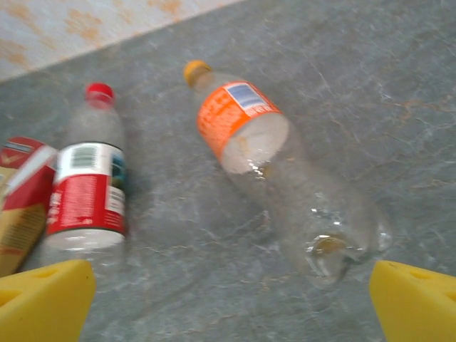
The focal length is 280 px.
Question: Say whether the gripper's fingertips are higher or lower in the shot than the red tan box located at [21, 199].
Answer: lower

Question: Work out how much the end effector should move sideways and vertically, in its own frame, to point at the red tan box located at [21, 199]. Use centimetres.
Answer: 20.7 cm to the left; 7.3 cm down

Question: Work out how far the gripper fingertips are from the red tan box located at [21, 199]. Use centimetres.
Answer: 27.4 cm

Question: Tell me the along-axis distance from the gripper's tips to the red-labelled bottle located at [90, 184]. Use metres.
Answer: 0.152 m

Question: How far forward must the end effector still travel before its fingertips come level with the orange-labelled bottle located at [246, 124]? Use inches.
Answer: 5.6 in

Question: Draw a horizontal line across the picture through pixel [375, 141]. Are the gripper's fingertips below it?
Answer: yes

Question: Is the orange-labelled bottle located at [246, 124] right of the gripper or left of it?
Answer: right

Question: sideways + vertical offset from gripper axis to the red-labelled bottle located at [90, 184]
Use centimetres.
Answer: 12.9 cm to the left; 5.1 cm down

